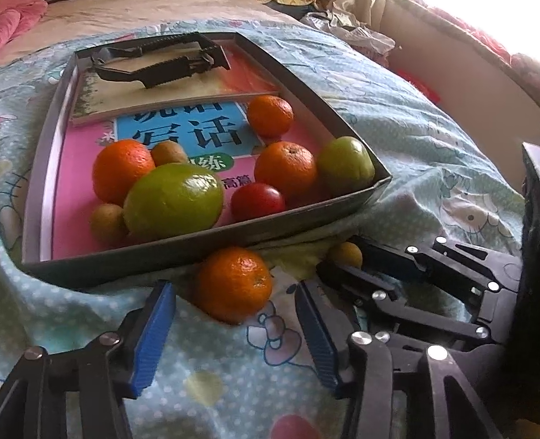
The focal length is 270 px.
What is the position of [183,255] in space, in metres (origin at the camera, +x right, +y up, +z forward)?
(-0.042, -0.018, 0.127)

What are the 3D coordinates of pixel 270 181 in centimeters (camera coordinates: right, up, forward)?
(0.1, 2.2, 16.0)

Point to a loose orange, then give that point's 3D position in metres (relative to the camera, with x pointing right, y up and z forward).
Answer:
[233,289], at (-0.016, -0.033, 0.122)

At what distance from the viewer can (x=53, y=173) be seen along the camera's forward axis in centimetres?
15.0

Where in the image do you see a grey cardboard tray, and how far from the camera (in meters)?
(195, 246), 0.124 meters

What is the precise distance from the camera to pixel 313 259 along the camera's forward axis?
17.2 cm

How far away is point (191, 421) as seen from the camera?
0.088 metres

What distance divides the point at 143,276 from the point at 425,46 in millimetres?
1828

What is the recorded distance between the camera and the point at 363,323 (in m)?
0.150

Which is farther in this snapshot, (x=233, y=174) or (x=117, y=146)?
(x=233, y=174)

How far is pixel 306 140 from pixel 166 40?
0.228m

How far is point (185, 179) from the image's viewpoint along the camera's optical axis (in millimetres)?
126

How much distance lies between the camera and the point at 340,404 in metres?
0.118

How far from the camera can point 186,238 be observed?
0.381ft

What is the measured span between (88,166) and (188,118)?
9.4 centimetres

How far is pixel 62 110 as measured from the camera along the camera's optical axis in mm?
182

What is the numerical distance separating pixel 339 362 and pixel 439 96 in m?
1.736

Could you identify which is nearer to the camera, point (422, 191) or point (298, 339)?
point (298, 339)
